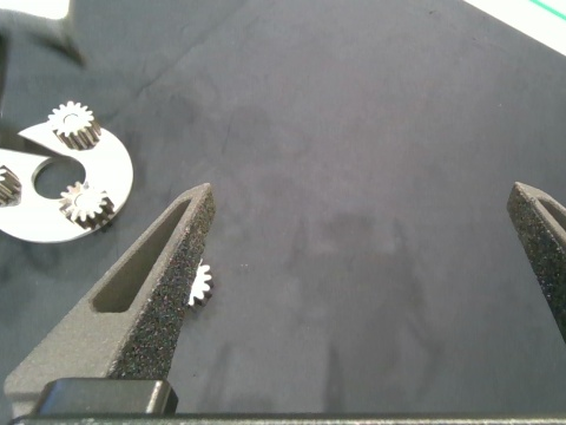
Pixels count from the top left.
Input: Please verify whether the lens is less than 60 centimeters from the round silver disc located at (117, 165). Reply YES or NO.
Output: YES
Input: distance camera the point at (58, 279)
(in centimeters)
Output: roughly 39.1 centimeters
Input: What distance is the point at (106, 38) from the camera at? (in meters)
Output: roughly 0.510 meters
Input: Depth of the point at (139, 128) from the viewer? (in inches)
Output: roughly 18.2 inches
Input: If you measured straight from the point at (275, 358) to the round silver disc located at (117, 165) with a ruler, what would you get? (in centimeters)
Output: roughly 26.2 centimeters
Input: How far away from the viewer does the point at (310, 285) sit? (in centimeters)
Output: roughly 40.4 centimeters
